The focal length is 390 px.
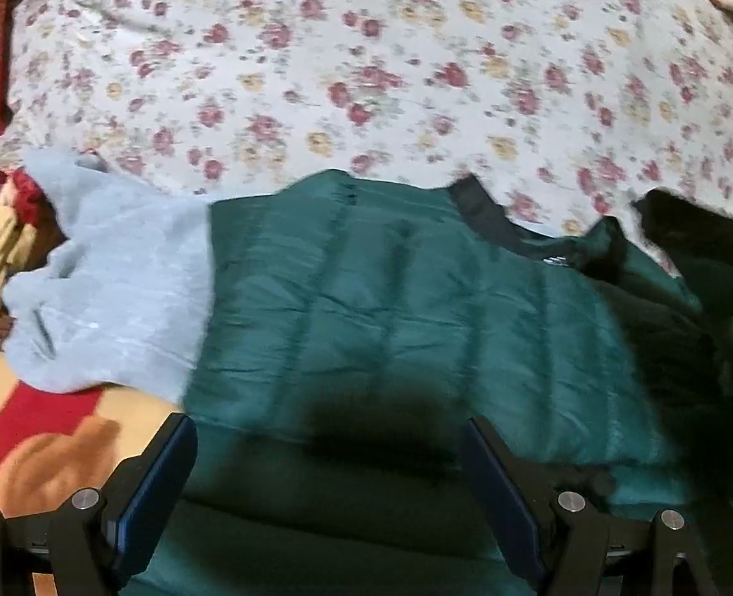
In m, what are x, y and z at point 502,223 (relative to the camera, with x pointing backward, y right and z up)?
(-0.292, 0.106, 0.058)

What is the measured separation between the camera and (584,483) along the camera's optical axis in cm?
18.9

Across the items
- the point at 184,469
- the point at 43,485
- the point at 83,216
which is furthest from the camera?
the point at 83,216

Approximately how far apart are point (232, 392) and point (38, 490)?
0.455ft

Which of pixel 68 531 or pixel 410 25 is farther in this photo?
pixel 410 25

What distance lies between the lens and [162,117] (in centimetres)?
34.4

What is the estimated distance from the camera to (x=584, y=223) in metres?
0.35

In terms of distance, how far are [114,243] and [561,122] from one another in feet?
1.43

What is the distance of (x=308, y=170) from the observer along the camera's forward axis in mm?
347

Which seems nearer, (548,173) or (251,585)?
(251,585)

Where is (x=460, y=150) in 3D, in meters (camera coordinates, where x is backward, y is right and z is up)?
(-0.344, 0.090, 0.138)

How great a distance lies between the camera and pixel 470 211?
0.983 ft

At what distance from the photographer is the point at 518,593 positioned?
135 mm

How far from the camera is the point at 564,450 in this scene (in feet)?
0.61

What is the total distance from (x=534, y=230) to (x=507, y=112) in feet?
0.39

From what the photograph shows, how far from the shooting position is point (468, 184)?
12.04 inches

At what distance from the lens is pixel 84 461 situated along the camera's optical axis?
0.551ft

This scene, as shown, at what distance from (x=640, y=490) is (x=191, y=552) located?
10.37 inches

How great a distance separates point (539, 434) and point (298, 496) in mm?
128

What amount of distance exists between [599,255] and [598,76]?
208 mm

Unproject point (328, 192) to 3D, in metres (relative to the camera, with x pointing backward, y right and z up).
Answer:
(-0.283, -0.027, 0.078)

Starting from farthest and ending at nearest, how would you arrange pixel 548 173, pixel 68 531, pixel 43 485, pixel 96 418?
pixel 548 173 > pixel 96 418 > pixel 43 485 > pixel 68 531

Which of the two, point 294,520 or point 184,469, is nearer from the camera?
point 184,469
